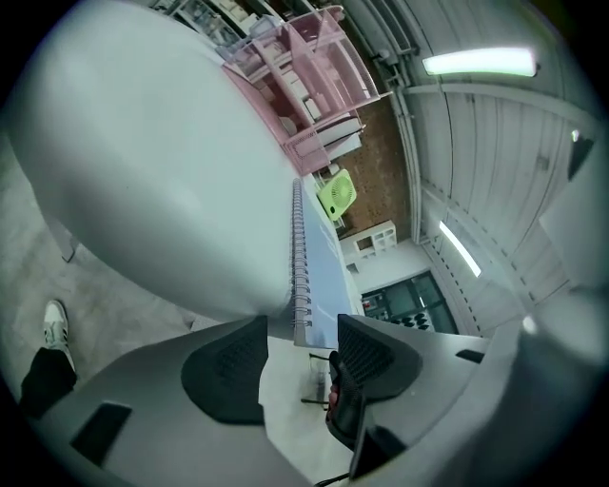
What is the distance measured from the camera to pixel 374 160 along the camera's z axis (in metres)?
2.477

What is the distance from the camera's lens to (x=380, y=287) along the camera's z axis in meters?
3.748

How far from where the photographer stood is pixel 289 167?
0.279 meters

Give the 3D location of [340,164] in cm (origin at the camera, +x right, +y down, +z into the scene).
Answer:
(73.7, -160.4, 257.4)

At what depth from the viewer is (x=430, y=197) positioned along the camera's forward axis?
2588 mm

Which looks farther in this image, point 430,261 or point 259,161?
point 430,261

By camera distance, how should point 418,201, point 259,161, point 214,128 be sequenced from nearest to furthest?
1. point 214,128
2. point 259,161
3. point 418,201

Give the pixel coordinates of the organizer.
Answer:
(314,77)

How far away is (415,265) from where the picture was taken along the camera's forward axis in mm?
3431

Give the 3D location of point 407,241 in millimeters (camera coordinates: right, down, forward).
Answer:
(3281, -125, 3923)

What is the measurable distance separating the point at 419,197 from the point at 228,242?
3.720 m

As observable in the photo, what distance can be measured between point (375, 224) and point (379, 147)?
1.938 m

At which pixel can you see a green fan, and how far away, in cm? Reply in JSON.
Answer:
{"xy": [335, 195], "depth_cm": 48.3}

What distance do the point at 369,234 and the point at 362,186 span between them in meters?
1.253

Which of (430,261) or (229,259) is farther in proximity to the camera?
(430,261)

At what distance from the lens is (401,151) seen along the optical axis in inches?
90.22

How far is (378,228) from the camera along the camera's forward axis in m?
3.471

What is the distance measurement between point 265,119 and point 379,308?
4.436 meters

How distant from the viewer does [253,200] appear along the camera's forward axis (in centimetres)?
12.0
